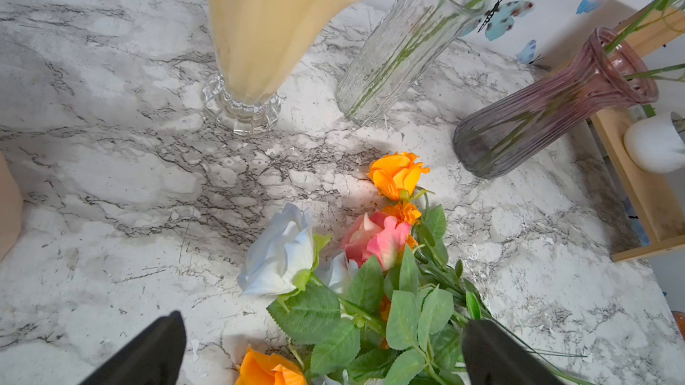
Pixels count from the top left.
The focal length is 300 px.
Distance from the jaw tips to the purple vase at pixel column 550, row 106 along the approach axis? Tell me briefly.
11.5 inches more.
